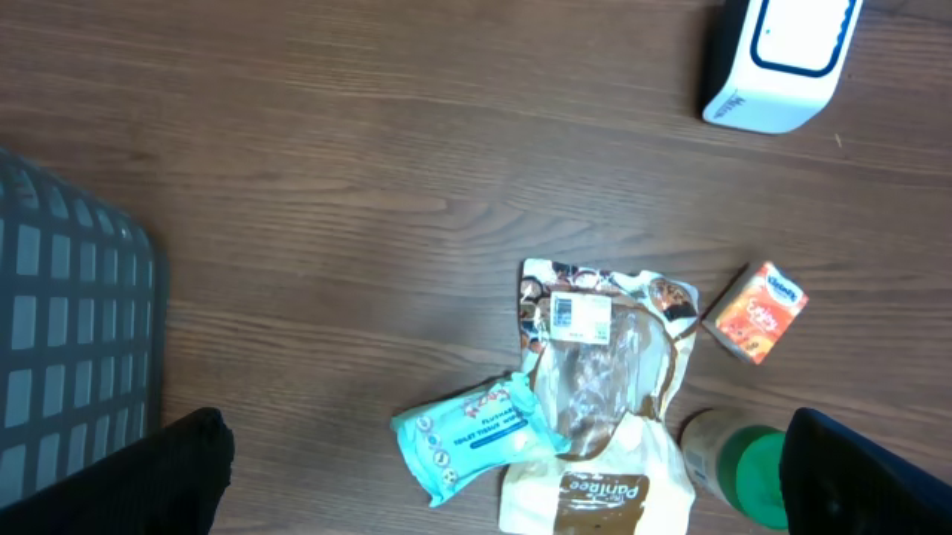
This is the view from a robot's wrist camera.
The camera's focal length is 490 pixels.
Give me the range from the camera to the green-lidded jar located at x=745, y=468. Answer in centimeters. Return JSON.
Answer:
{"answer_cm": 33.2}
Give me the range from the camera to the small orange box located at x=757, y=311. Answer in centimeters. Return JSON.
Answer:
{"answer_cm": 40.1}
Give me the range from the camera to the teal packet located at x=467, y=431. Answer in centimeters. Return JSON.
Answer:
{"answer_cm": 37.4}
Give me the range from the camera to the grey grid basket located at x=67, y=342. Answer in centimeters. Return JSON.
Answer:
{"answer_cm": 27.4}
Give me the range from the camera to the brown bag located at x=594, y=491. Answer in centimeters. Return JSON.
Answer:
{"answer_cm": 37.9}
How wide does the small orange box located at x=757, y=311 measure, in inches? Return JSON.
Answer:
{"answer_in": 3.1}
